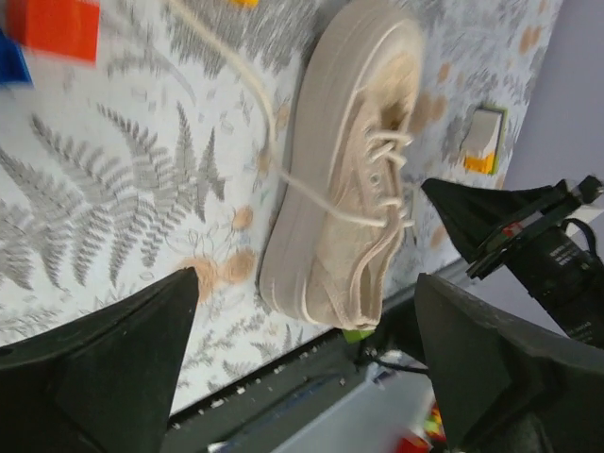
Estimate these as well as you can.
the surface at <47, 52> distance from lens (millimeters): 159
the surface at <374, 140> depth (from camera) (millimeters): 283
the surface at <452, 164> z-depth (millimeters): 533
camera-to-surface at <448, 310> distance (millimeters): 114
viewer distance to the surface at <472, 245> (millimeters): 364
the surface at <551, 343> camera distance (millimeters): 82
